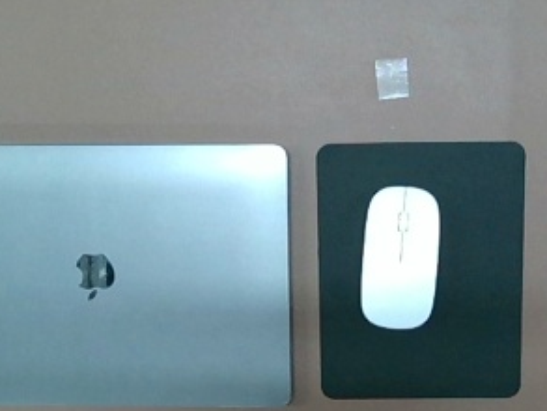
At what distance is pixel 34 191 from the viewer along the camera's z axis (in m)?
0.594

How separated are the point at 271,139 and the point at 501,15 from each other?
0.200 metres

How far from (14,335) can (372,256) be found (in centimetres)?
29.8

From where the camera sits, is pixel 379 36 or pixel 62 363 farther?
pixel 62 363

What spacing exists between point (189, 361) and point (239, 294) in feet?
0.229

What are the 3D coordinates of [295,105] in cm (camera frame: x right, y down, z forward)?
(1.9, -7.7, 57.3)

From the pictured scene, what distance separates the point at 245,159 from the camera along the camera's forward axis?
1.875 ft

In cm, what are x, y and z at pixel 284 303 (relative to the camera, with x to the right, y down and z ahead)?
(1.0, 7.8, 57.5)

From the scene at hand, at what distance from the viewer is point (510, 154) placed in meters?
0.554

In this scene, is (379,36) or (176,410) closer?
(379,36)

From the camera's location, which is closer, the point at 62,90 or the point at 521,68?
the point at 521,68

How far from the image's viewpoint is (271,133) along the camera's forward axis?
0.577 m

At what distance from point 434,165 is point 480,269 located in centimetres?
9.1

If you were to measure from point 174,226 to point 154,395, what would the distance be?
0.140 meters

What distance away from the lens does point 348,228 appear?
574 millimetres

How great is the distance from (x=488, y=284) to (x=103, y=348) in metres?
0.315

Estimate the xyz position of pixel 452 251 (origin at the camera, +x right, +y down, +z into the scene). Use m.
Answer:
(0.143, 0.036, 0.564)

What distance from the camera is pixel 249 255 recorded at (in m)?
0.576

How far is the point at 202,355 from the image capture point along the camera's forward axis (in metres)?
0.587

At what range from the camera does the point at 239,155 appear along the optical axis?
1.877 feet

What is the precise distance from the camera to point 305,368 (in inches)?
23.05
